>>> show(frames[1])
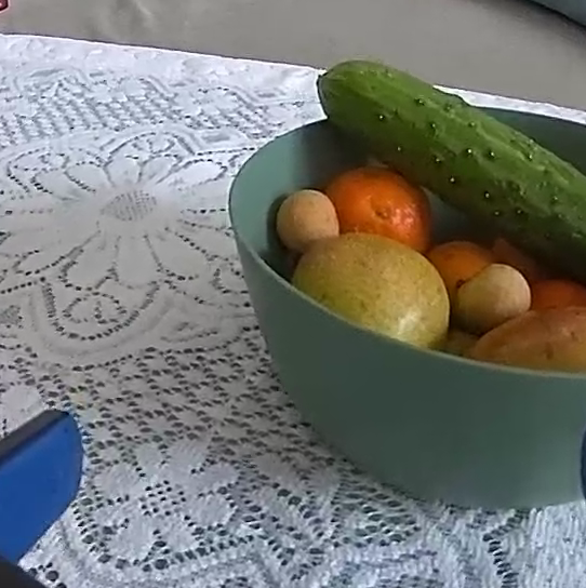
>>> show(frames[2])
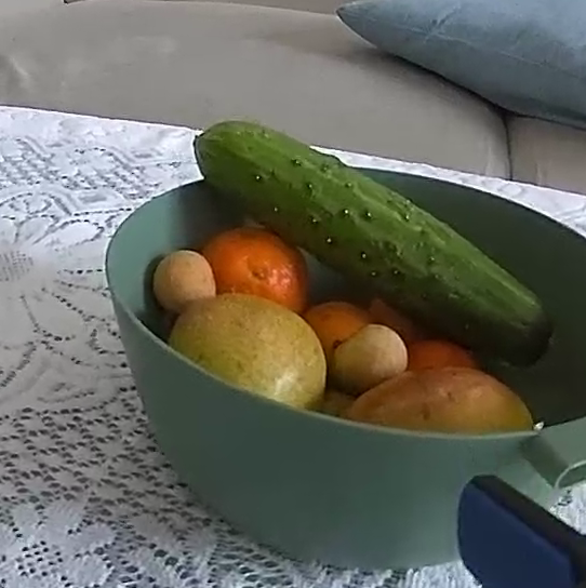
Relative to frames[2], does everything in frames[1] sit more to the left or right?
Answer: Right
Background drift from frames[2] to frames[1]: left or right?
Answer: Right
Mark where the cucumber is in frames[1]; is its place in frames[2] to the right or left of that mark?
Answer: Left
